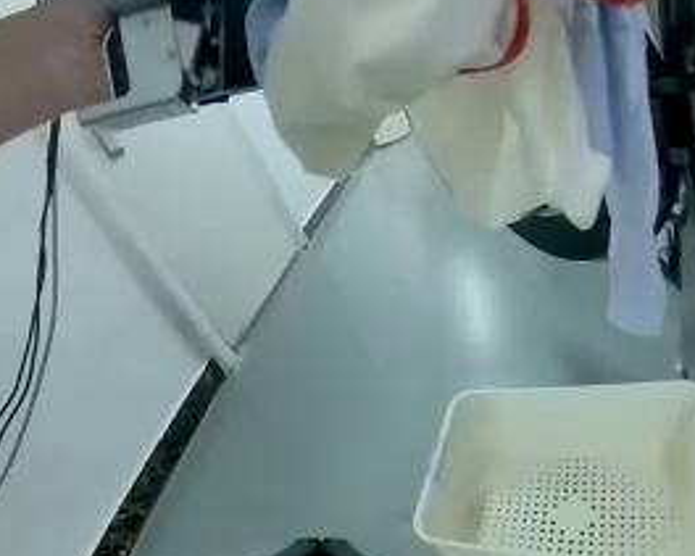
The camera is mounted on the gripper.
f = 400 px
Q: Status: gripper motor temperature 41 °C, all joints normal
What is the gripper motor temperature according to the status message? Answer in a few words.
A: 41 °C
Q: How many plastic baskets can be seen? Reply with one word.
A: One
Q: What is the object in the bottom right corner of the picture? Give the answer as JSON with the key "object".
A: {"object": "cream plastic basket with holes in its base"}
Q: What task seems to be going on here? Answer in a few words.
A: Handling laundry
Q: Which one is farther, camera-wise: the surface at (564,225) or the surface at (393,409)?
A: surface at (393,409)
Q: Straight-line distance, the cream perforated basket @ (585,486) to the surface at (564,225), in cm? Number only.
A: 40.4
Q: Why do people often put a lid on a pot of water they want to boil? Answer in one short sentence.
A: A lid keeps the heat in, so the water boils faster.
